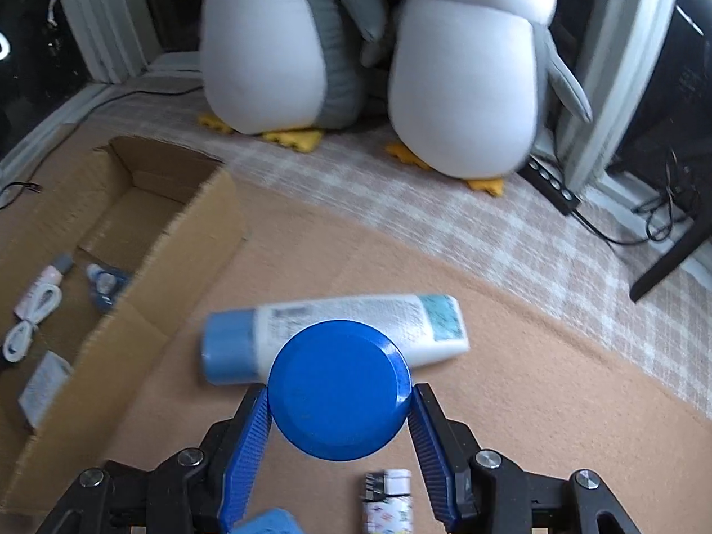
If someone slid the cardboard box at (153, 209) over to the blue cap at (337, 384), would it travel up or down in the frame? down
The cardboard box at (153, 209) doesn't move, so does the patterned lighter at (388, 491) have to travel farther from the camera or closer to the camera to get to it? farther
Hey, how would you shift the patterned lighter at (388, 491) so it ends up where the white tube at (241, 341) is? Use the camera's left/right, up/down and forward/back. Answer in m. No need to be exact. left 0.07m, up 0.07m, forward 0.02m
